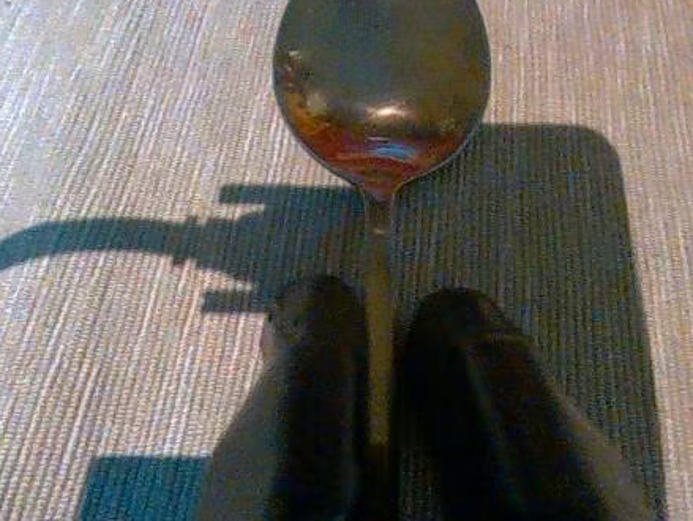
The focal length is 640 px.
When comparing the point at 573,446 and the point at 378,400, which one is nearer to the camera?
the point at 573,446

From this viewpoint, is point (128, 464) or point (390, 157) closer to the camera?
point (128, 464)

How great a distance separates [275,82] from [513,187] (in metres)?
0.048

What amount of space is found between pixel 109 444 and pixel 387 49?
0.082 metres

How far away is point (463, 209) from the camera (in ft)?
0.360

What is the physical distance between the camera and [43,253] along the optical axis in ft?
0.344

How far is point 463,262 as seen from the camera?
4.15 inches

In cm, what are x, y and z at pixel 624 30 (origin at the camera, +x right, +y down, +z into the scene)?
(5.5, -4.5, 12.6)

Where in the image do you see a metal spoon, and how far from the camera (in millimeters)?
[382,49], 119 millimeters

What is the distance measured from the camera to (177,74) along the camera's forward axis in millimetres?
122

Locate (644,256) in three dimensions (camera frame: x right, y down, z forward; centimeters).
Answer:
(4.9, -0.1, 10.5)

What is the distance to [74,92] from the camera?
0.397 feet

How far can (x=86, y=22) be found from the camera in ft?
0.425

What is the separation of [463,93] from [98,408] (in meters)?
0.082

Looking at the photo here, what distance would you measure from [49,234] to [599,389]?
0.298 ft

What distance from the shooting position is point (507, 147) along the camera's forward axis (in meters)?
0.114

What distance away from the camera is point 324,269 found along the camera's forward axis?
10.4cm

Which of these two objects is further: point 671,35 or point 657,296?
point 671,35
